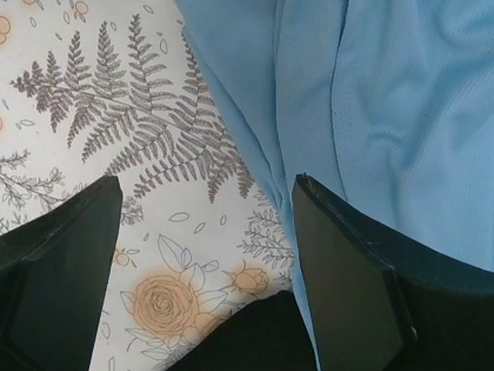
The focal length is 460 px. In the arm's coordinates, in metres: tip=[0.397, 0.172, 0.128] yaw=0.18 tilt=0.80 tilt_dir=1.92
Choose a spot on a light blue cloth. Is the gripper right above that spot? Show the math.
Light blue cloth: pixel (386, 27)
Where the gripper would land: (241, 145)
Offset right in the image ≈ 0.067 m
Offset up in the image ≈ 0.058 m
Image right, in the arm's axes = (cos(yaw), sin(yaw)) = (cos(0.18), sin(0.18)) = (0.984, 0.179)
Image up, in the arm's axes = (-sin(yaw), cos(yaw)) = (-0.179, 0.984)
Move = offset right * image right + offset up * image up = 0.067 * (0.984, 0.179) + 0.058 * (-0.179, 0.984) = (0.056, 0.069) m
Goal = tip + move = (0.397, 0.172) + (0.056, 0.069) = (0.453, 0.241) m
Distance to move = sqrt(0.056^2 + 0.069^2) = 0.089 m
Lined up (within 0.02 m)? 0.089 >= 0.02, so no
